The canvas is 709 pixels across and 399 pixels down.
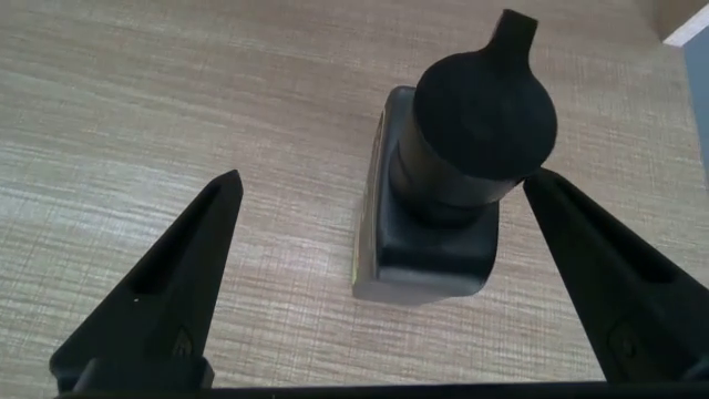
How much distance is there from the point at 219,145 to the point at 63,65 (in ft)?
0.368

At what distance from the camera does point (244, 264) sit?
0.188m

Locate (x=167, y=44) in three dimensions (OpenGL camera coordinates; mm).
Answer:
(-118, 97, -233)

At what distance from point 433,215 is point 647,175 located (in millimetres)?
221

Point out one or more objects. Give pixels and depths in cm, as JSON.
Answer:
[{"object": "bottle", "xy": [465, 122], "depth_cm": 7.2}]

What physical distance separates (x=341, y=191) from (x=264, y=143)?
0.177 ft

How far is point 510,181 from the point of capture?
6.9 centimetres

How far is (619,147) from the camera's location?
235 millimetres

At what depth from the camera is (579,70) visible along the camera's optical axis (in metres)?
0.254

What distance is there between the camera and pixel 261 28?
0.797 feet

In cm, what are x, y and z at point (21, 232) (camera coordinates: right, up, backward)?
(-17.0, -1.9, -18.5)

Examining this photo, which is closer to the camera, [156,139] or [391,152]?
[391,152]

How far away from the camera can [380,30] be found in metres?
0.250

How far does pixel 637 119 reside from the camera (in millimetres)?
244

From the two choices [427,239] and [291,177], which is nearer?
[427,239]

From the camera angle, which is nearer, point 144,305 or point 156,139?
point 144,305

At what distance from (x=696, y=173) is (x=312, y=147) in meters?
0.250

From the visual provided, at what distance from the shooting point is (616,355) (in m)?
0.078
